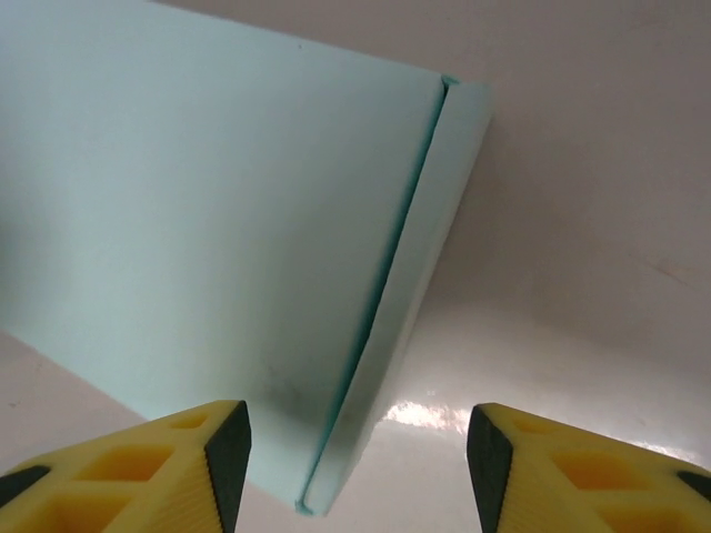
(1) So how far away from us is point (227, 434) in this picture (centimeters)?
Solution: ~8.0 centimeters.
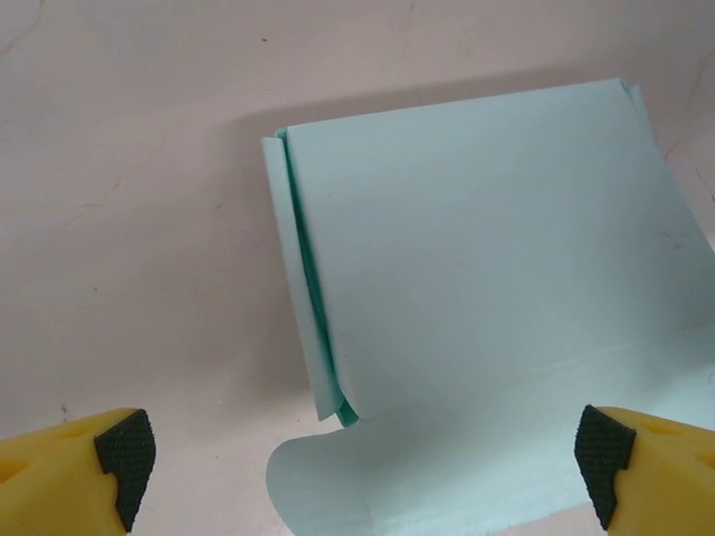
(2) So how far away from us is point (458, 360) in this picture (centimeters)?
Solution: ~13.6 centimeters.
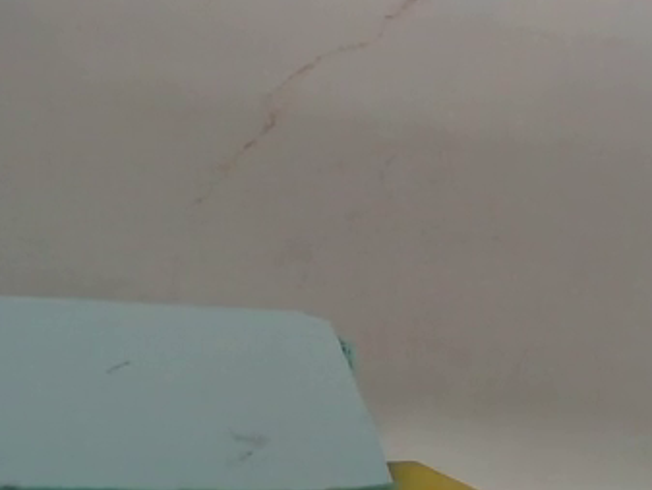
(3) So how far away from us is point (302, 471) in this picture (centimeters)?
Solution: ~8.5 centimeters.
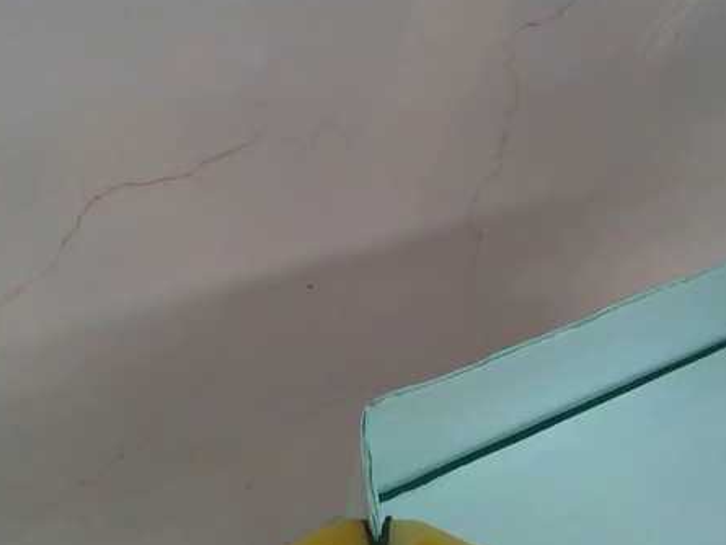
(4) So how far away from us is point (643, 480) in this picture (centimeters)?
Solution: ~12.3 centimeters.
